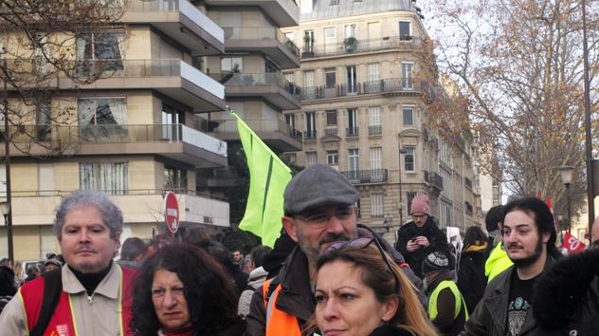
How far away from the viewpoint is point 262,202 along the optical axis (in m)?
7.21

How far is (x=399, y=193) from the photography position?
77.2m

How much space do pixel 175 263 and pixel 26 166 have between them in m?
44.5

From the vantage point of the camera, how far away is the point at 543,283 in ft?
7.85

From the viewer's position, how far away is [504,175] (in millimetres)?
42807

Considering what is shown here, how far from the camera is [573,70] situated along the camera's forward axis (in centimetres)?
3688

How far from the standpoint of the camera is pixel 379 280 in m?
3.17

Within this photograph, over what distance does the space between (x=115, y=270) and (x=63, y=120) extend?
4328 centimetres

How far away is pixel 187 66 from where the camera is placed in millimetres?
47166

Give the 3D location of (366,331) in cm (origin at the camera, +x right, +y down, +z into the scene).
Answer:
(23, 57, 311)

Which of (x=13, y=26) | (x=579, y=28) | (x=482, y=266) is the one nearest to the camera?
(x=482, y=266)

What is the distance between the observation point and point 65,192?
151 feet

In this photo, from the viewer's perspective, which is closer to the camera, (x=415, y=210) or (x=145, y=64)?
(x=415, y=210)

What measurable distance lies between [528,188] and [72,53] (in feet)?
68.2

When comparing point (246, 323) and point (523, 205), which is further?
point (523, 205)

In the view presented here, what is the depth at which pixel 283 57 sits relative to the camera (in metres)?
62.8

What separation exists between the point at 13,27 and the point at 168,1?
100 ft

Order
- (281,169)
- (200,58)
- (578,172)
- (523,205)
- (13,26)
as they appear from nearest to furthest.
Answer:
(523,205), (281,169), (13,26), (578,172), (200,58)

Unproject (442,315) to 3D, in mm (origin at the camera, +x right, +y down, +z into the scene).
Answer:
(1013, 1046, 6359)

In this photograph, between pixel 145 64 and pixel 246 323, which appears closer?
pixel 246 323

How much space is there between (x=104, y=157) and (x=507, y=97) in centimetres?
2056

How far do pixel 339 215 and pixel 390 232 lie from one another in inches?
2985

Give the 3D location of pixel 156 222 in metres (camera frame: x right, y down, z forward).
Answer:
(-7.01, 2.71, 45.40)
